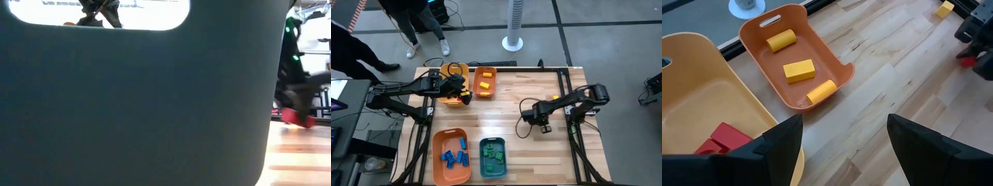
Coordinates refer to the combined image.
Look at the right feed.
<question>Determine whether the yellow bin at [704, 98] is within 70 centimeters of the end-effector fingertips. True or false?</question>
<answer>true</answer>
